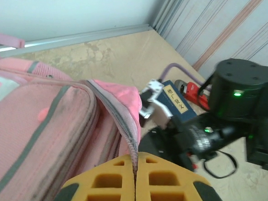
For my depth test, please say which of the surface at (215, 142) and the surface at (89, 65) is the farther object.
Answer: I think the surface at (89, 65).
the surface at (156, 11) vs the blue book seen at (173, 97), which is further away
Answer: The surface at (156, 11) is more distant.
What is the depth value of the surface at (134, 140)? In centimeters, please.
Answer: Its depth is about 8.8 cm.
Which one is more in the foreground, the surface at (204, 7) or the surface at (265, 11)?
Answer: The nearer one is the surface at (265, 11).
